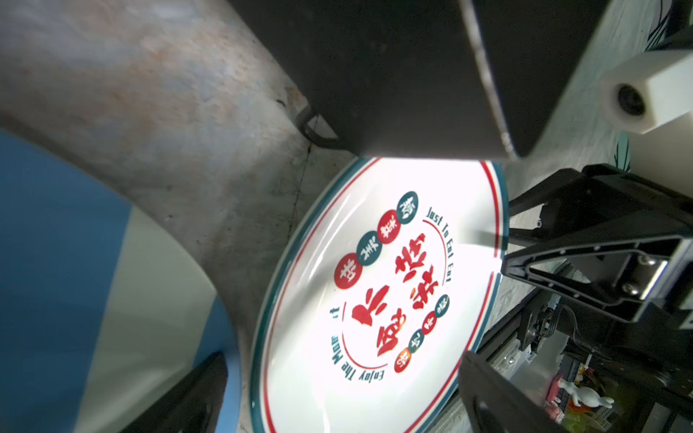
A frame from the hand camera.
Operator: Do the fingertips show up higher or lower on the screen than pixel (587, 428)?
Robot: Higher
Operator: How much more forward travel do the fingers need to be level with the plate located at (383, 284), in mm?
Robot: Approximately 48 mm
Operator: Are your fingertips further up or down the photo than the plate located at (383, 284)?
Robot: Down
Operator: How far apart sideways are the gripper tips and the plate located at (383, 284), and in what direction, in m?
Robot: Right 0.024 m
